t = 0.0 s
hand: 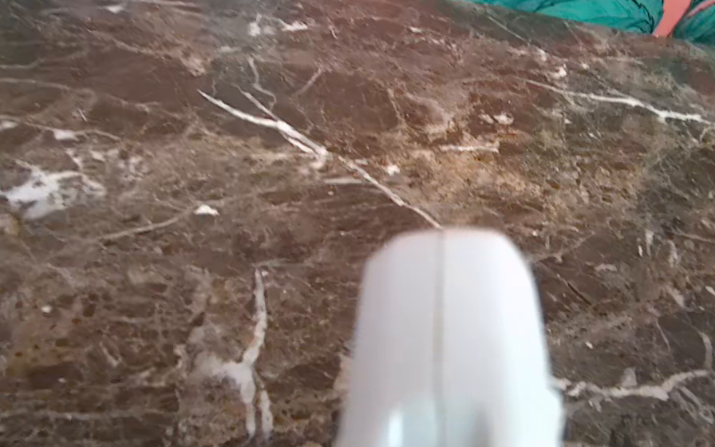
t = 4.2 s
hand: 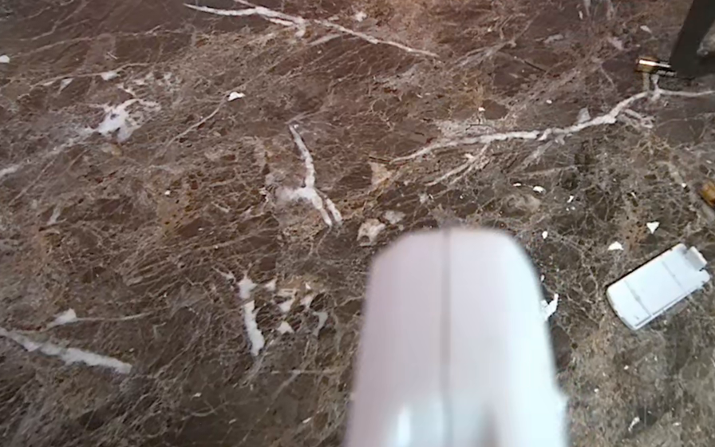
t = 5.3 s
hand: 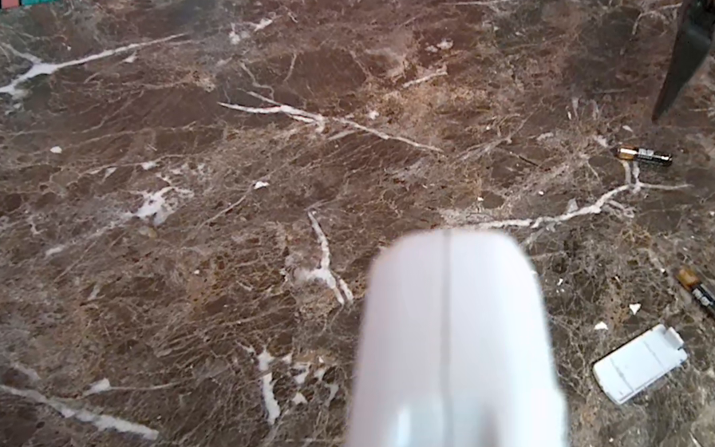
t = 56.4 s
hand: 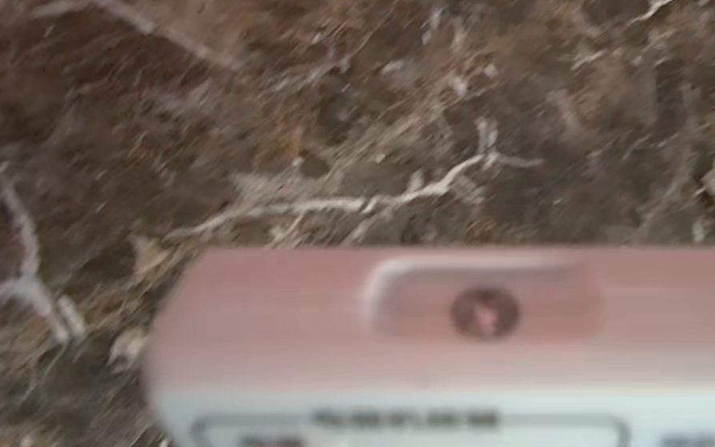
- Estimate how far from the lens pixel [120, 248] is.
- Pixel [120, 248] appears at a camera distance of 26 centimetres.
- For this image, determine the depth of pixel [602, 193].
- Measured from the camera, pixel [602, 193] is 37 centimetres away.
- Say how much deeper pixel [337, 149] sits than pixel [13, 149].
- Seen from the camera, pixel [337, 149] lies further off than pixel [13, 149] by about 5 centimetres.
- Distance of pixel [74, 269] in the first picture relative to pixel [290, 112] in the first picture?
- The segment joining pixel [290, 112] in the first picture and pixel [74, 269] in the first picture has a length of 14 centimetres.
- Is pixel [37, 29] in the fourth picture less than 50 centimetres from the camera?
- Yes.
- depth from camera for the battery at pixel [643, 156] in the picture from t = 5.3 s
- The camera sees the battery at pixel [643, 156] in the picture from t = 5.3 s at a depth of 39 centimetres.
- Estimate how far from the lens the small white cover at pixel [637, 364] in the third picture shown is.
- The depth at the small white cover at pixel [637, 364] in the third picture shown is 29 centimetres.
